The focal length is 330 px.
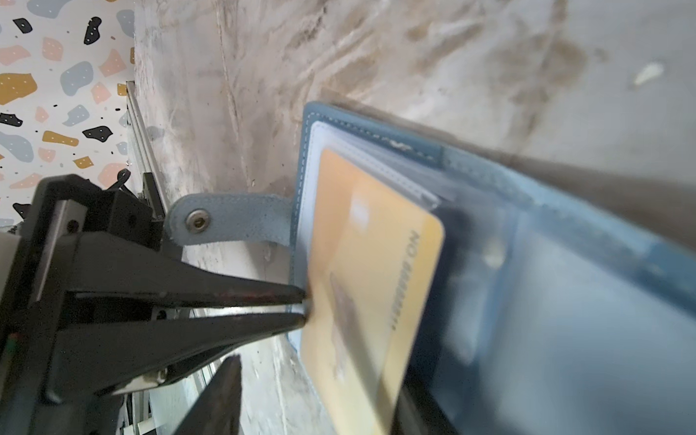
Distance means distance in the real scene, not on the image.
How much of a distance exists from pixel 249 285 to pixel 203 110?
15.5 centimetres

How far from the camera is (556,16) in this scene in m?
0.063

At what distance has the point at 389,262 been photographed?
8.7 centimetres

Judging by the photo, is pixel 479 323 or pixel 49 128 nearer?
pixel 479 323

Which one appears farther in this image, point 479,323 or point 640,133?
point 479,323

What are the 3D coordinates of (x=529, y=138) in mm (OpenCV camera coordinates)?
(37, -15, 71)

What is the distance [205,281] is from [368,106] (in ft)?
0.262

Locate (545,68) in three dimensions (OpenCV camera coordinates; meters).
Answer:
(0.038, -0.027, 0.066)

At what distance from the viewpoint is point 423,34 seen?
0.276ft

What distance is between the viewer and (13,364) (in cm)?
9.8

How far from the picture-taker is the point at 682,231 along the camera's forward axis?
0.188 feet

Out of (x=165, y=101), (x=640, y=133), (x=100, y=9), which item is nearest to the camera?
(x=640, y=133)

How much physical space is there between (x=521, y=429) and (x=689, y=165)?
0.056 metres

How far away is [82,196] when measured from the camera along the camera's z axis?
5.05 inches

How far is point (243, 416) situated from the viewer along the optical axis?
0.750 ft

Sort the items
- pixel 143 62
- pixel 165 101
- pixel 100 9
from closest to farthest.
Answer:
pixel 165 101
pixel 143 62
pixel 100 9

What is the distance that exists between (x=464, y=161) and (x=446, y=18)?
3.3 centimetres

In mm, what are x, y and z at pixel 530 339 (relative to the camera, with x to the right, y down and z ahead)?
(36, 23, 74)

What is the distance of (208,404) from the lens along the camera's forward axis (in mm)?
75

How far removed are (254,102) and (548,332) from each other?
0.478 ft

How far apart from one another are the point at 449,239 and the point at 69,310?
12.1 centimetres

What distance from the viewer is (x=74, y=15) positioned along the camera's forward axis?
0.414m

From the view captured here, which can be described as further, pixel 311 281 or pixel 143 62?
pixel 143 62
